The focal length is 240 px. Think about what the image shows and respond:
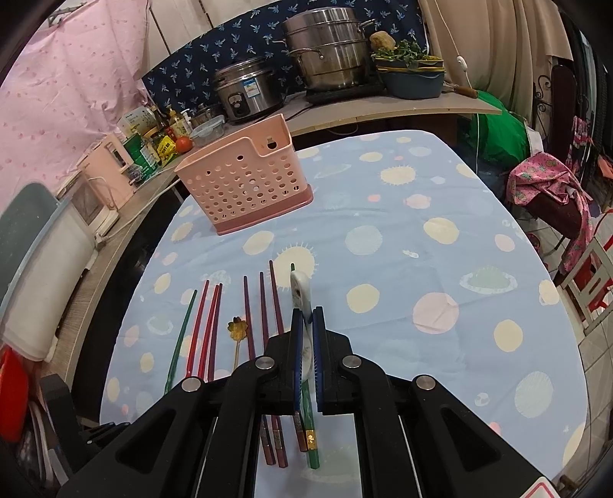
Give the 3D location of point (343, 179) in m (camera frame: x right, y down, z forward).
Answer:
(0.061, -0.137, 0.398)

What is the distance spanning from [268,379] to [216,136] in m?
0.924

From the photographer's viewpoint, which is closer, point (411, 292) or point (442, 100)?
point (411, 292)

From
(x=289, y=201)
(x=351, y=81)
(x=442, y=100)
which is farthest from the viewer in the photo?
(x=351, y=81)

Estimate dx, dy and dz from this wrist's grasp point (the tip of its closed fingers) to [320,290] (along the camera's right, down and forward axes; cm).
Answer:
(1.3, 0.0, 13.7)

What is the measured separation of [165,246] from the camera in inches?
17.86

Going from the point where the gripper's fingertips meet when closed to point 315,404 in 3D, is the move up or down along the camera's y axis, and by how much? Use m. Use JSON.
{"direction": "down", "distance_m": 0.097}

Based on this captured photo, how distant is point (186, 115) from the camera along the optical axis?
3.012ft

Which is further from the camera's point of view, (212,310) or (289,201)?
(289,201)

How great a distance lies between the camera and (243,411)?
0.051m

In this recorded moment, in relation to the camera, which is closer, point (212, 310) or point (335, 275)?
point (335, 275)

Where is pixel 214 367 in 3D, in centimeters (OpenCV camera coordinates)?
(-10.9, 12.8, 23.9)

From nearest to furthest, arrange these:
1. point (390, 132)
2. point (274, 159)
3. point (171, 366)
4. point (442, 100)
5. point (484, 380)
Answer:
point (484, 380), point (171, 366), point (274, 159), point (390, 132), point (442, 100)

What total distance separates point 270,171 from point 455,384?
0.347 m

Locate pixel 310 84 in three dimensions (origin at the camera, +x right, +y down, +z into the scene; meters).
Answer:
(0.009, -0.619, 0.683)

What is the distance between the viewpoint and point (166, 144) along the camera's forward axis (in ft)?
2.763

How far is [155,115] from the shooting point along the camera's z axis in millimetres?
831

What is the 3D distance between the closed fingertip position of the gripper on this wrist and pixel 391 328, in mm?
118

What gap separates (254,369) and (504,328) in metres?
0.232

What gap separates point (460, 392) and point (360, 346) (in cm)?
10.7

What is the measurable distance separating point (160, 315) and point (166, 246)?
189 millimetres

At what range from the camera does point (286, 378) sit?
70 mm

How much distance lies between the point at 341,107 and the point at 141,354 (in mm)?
805

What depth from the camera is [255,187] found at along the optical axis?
34.9 centimetres

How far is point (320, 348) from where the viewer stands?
82 millimetres

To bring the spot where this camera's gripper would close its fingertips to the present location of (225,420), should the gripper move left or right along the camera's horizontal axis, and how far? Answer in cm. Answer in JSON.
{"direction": "left", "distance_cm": 2.2}

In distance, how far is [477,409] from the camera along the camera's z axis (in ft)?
0.431
